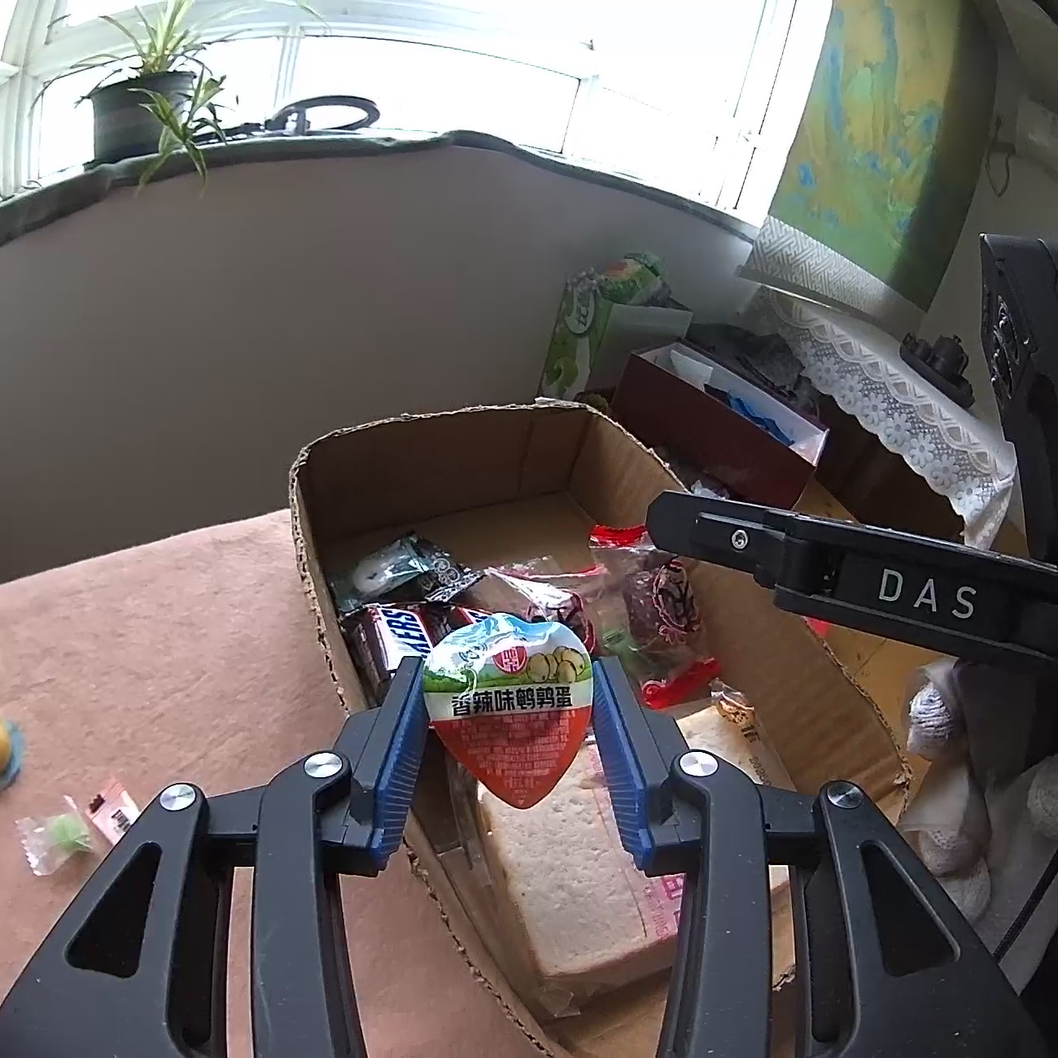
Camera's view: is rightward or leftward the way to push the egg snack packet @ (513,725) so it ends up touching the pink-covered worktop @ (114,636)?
Leftward.
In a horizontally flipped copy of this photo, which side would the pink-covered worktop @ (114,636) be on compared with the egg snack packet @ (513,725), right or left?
Right.
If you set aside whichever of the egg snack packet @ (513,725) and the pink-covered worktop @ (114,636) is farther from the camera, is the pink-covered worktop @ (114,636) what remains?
No.
